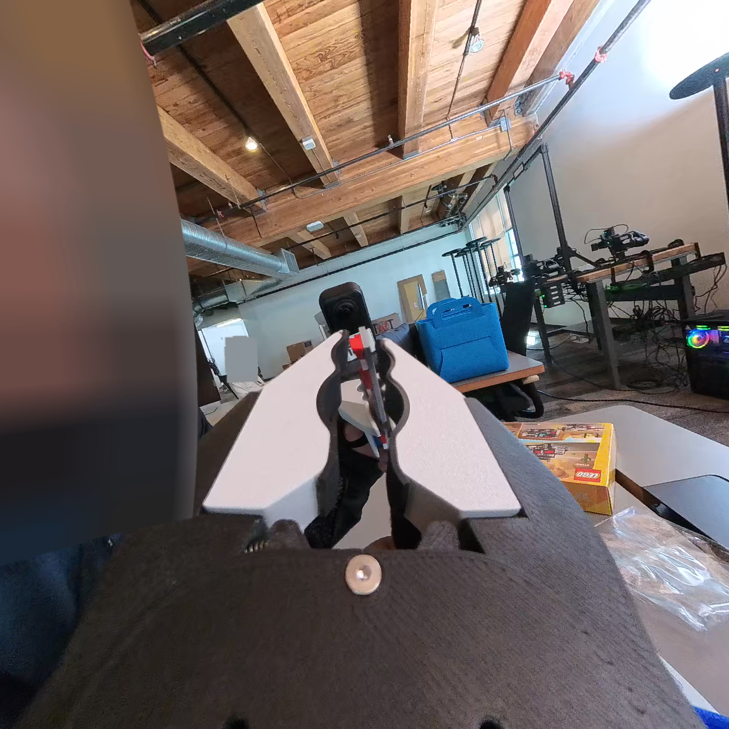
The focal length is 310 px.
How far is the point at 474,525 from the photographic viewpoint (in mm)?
62

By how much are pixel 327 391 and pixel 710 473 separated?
624 mm

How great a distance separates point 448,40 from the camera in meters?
2.987

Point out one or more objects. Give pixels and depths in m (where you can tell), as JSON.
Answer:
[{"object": "yellow lego box", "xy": [572, 461], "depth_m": 0.474}, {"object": "table", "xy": [662, 442], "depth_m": 0.529}, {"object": "clear plastic bag", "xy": [666, 568]}]

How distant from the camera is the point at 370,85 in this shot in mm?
3288

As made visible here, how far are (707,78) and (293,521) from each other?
126.26 inches

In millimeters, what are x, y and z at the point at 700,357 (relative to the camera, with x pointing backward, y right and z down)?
(-1989, 2186, -48)

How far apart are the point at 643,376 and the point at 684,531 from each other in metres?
2.783

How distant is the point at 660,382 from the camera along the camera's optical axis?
230.3 cm

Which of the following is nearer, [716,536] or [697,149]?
[716,536]

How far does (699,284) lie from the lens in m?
2.380

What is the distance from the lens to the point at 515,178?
2930 mm

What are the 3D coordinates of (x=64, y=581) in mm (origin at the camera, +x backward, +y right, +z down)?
(-263, -258, 187)

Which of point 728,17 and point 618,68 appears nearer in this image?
point 728,17

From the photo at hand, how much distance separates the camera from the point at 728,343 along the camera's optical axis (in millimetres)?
1818

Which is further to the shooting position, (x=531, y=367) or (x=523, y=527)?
(x=531, y=367)

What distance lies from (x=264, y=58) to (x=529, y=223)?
13.473 ft

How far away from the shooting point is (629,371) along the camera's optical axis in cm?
258.7
